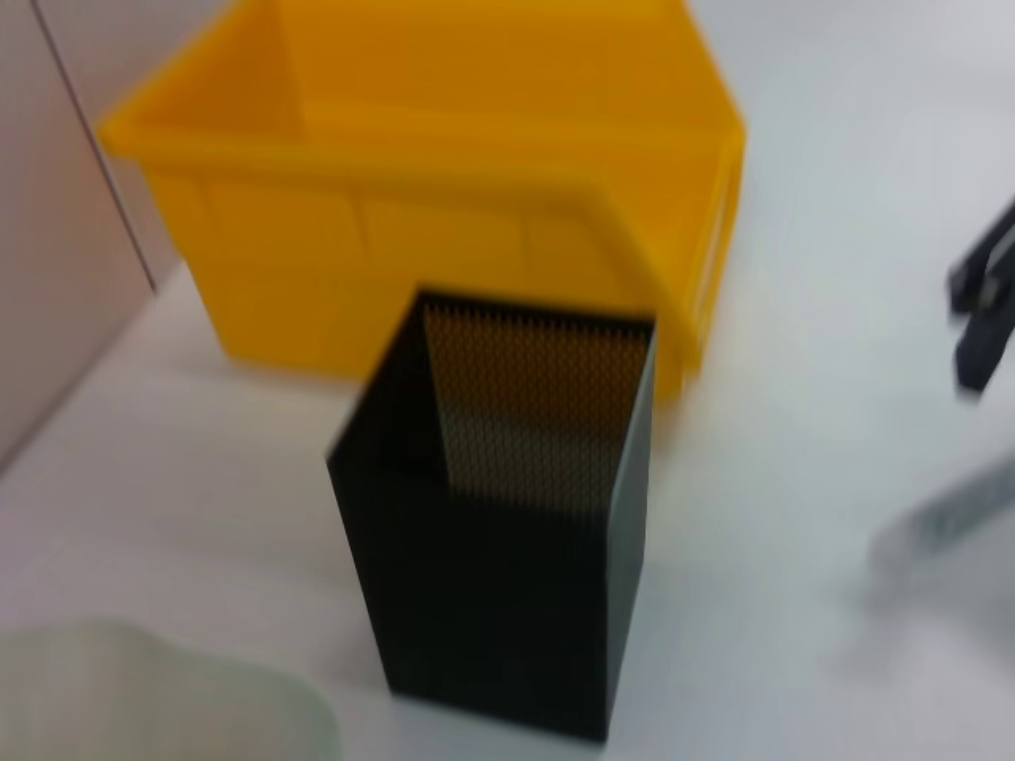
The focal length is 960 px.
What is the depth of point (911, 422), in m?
0.365
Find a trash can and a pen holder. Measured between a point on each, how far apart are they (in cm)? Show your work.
Trash can: at (398, 208), depth: about 33.5 cm
Pen holder: at (508, 555), depth: about 24.3 cm
Difference across the image: about 11.1 cm
Depth difference = 33.5 - 24.3 = 9.2 cm
Straight-line distance = sqrt(difference across the image^2 + depth difference^2) = sqrt(11.1^2 + 9.2^2) = 14.4 cm
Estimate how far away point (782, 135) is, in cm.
50.8
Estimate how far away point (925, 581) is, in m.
0.315
